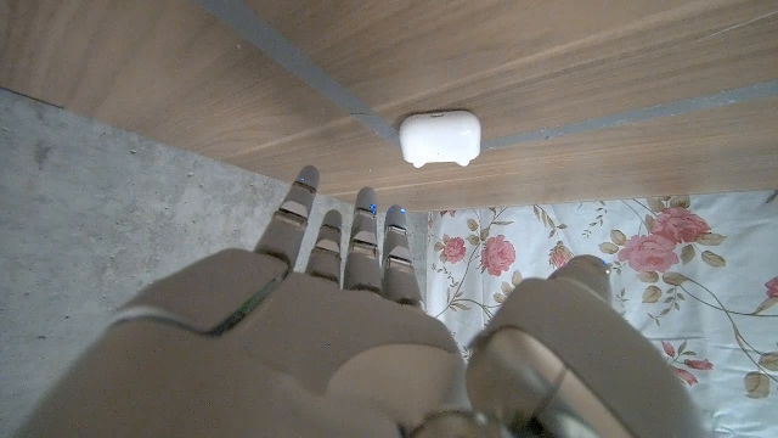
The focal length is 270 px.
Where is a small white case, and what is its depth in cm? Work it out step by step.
Position in the image: (439, 134)
Edges: (400, 140), (480, 138)
Span in pixels = sqrt((480 - 400)^2 + (140 - 138)^2) = 80 px
Actual span: about 5.7 cm
Depth = focal length * actual span / span in pixels = 270 * 5.7 / 80 = 19.2 cm
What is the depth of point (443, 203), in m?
0.470
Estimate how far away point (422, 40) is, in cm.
13.3
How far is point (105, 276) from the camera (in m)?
0.243
